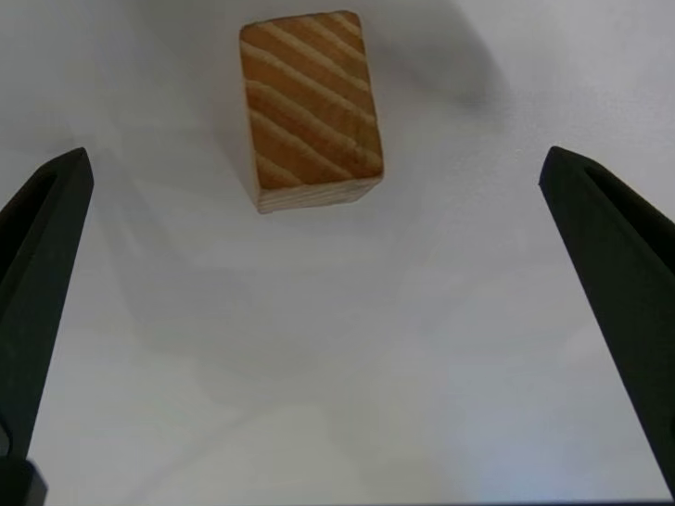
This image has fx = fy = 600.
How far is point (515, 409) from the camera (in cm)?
21.9
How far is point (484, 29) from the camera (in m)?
0.130
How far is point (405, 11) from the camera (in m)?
0.125
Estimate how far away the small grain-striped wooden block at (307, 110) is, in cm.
11.7
